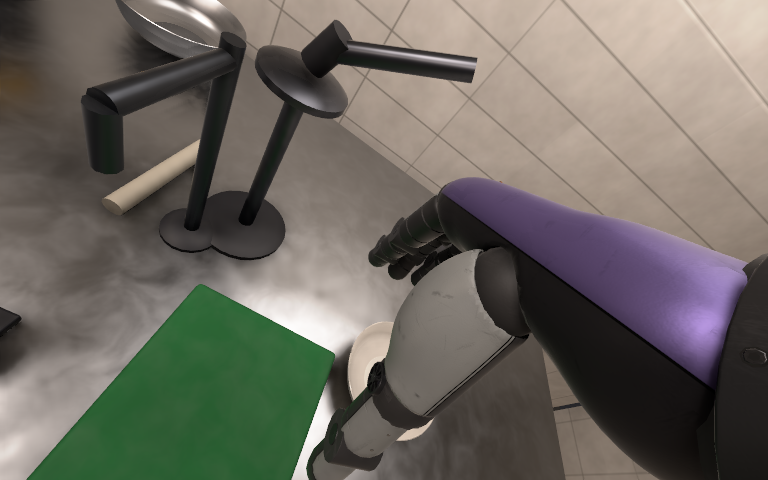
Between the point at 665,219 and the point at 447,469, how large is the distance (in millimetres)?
1113

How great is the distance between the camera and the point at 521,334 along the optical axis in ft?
0.408

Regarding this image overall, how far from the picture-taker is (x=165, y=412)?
0.372 m

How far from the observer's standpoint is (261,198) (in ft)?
1.727

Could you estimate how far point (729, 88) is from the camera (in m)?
0.781

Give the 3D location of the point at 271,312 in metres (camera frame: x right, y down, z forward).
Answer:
(-0.199, 0.128, 0.531)

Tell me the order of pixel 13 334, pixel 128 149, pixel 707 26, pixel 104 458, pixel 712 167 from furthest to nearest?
pixel 712 167
pixel 707 26
pixel 128 149
pixel 13 334
pixel 104 458

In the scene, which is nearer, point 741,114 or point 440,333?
point 440,333

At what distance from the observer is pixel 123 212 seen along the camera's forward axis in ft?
1.552

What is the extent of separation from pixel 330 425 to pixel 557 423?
8.293 ft

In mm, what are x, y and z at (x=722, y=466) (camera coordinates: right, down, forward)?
(68, 46, 61)

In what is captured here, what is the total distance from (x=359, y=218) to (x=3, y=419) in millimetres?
637

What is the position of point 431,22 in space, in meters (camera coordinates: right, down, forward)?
(0.131, -0.600, 0.827)

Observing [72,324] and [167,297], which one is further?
[167,297]

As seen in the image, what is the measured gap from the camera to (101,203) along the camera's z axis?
0.476 meters

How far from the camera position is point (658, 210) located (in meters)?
1.032

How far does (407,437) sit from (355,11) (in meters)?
1.042

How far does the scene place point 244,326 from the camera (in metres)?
0.477

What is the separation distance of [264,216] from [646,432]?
62.7 centimetres

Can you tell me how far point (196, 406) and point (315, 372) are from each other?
169 mm

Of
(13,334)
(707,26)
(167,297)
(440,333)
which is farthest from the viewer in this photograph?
(707,26)

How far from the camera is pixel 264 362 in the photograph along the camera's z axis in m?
0.464

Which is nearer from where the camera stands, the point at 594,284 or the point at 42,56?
the point at 594,284
